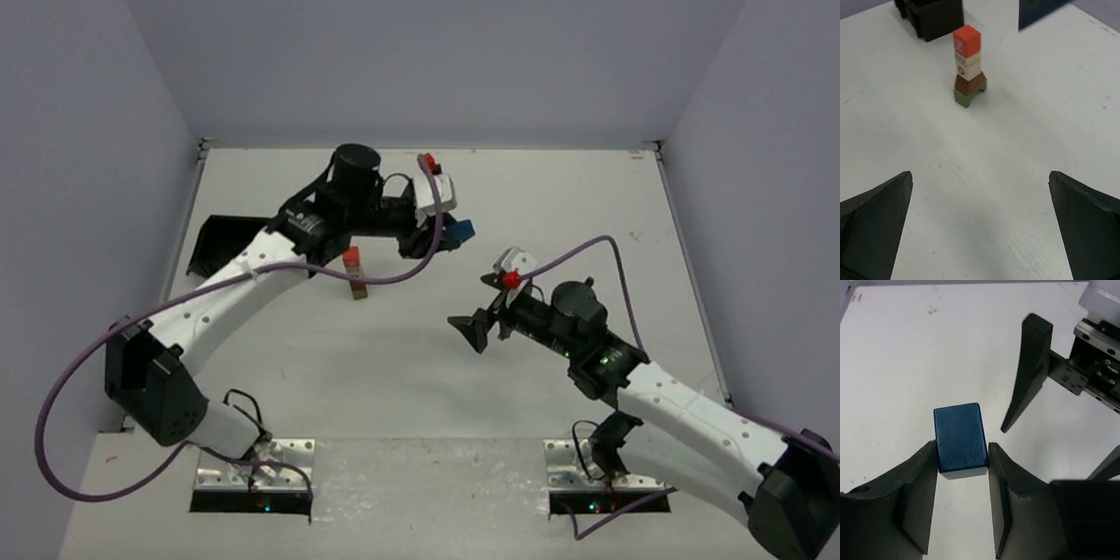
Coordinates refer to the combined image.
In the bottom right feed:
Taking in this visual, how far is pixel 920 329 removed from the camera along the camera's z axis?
57.6cm

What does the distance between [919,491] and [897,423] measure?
0.416 m

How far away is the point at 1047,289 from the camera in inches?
22.75

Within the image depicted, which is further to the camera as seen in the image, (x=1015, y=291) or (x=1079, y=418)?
(x=1015, y=291)

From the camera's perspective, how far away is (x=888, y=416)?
49.2 centimetres

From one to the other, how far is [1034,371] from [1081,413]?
28.5cm

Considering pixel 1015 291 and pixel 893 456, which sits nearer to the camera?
pixel 893 456

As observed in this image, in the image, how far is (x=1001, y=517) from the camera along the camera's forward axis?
0.248ft

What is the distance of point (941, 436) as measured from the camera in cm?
14.2

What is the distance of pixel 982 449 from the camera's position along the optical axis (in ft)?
0.452

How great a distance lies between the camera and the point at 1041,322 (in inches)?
6.96

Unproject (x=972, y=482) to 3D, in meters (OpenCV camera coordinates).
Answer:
(-0.015, 0.116, 0.420)

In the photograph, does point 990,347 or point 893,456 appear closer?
point 893,456

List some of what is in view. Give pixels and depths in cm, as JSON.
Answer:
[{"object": "blue wedge", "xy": [958, 433], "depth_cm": 14.2}, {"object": "table", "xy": [895, 367], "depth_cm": 53.9}]

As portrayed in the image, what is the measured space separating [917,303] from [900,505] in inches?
25.89

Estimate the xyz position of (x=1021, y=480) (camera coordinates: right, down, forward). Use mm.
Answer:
(15, 22, 85)

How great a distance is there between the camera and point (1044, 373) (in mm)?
227

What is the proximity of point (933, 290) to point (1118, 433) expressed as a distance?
57.9 centimetres
